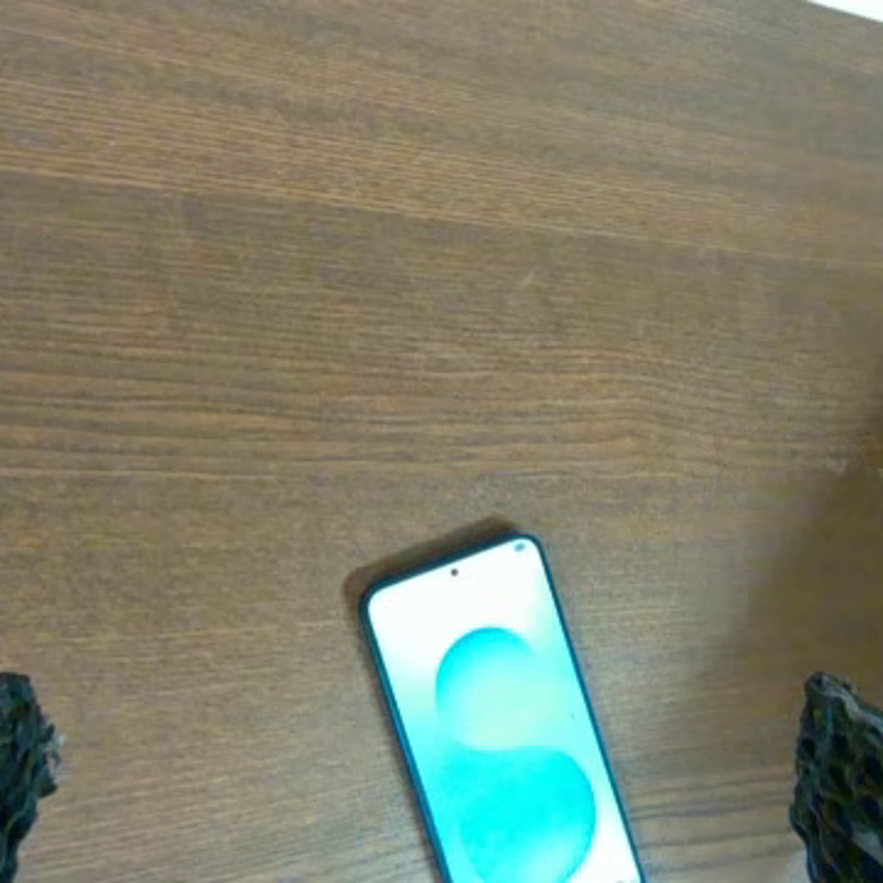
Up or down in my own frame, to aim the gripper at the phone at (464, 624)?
Down
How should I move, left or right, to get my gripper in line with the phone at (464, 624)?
Right
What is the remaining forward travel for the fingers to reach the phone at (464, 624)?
16.7cm
